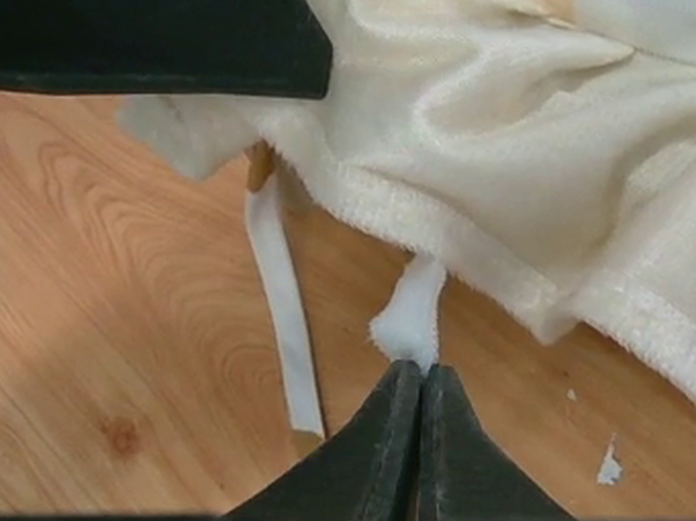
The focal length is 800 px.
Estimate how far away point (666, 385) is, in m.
0.280
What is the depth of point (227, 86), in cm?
15.9
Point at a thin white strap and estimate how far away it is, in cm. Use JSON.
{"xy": [266, 229], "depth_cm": 30.8}
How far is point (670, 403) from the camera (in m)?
0.278
